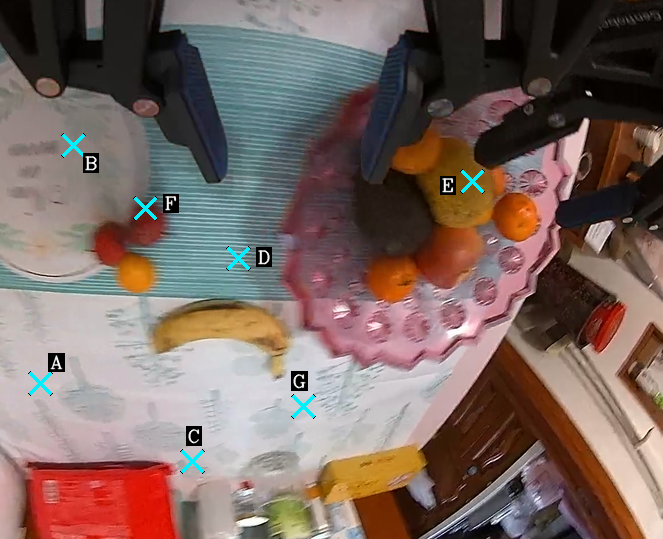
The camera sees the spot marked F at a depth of 22.3 cm.
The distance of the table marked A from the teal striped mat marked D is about 31.4 cm.
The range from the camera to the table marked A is 29.8 cm.
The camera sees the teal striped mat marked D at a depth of 29.2 cm.
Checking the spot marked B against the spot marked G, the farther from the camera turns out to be the spot marked G.
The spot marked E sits 23.3 cm from the camera.
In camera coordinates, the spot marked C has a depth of 44.9 cm.
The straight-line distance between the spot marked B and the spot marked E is 30.1 cm.
